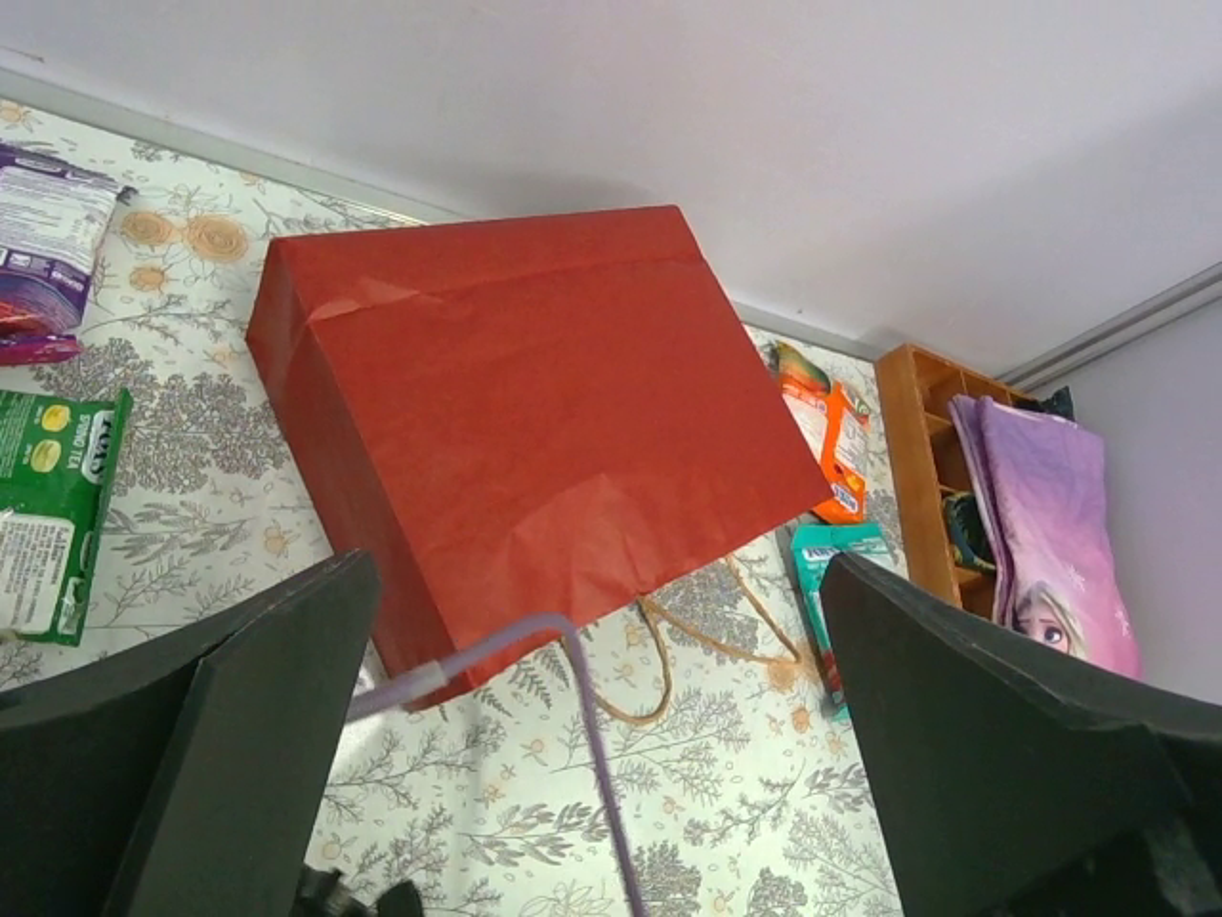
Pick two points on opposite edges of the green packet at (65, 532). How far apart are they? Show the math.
Physical size ≈ 13.2 cm
Opposite edges: (65, 400), (65, 644)
Apparent size = 644 - 400 = 244 px
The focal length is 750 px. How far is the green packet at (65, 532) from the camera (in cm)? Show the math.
Depth = focal length * physical size / apparent size = 750 * 13.2 / 244 = 40.6 cm
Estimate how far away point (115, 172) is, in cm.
48.9
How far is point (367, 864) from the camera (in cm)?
41.0
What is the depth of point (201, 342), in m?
0.475
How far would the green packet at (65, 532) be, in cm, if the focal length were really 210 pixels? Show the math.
Depth = focal length * physical size / apparent size = 210 * 13.2 / 244 = 11.4 cm
